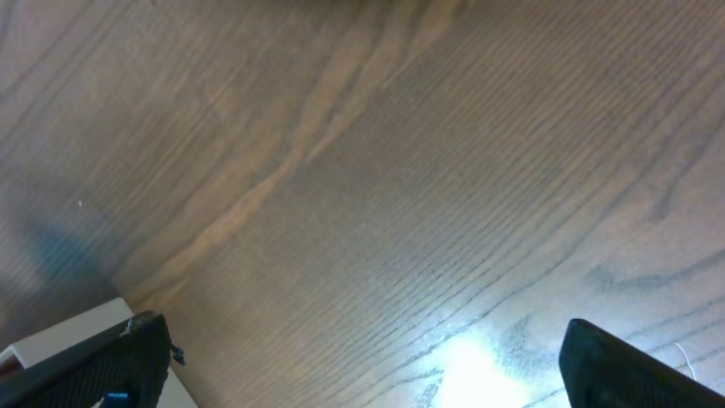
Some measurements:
In the real scene, pixel (655, 94) and pixel (641, 300) are separated by 0.128 m, point to point.
From the lens, pixel (576, 249) is about 0.264 m away.
From the viewpoint of this photo, pixel (402, 256) is 0.292 m away.
The straight-line distance between pixel (247, 89) and pixel (576, 249) is 0.255 m.
The 3D distance between pixel (402, 256) and pixel (271, 353) comes to 0.136 m.
